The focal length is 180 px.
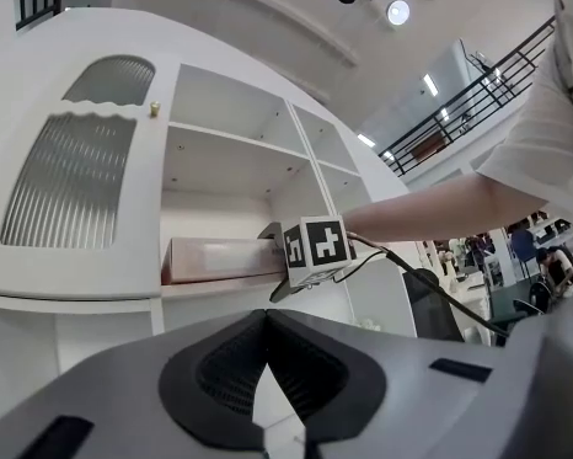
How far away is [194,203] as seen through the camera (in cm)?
49.0

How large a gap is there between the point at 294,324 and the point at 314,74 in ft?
17.375

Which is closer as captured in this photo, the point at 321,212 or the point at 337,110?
the point at 321,212

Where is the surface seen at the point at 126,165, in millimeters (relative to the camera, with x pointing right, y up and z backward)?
(-228, 90, -200)

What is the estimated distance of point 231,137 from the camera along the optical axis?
1.188 ft

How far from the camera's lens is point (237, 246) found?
25.9 centimetres

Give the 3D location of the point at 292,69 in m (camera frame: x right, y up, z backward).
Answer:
(0.206, 3.729, -3.492)

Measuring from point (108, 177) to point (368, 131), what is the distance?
6.021 m

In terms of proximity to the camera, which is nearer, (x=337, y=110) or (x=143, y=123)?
(x=143, y=123)

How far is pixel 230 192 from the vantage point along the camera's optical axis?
55.4cm

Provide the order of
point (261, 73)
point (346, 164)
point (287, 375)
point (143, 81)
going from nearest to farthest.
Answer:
point (287, 375)
point (143, 81)
point (346, 164)
point (261, 73)

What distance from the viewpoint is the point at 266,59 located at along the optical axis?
3154 millimetres

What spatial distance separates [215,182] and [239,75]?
94.9cm

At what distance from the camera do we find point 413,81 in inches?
135.38

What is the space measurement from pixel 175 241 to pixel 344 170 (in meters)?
0.564

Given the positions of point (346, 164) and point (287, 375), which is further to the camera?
point (346, 164)

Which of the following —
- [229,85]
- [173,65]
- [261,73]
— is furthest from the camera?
[261,73]

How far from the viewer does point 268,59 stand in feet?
10.384

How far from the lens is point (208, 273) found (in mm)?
221

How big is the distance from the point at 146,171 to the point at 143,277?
0.151 meters

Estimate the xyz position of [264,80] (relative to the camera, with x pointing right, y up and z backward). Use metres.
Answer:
(-0.135, 1.067, -1.095)

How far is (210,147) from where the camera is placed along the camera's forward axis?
363 mm

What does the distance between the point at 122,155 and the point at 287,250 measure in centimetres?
28.4
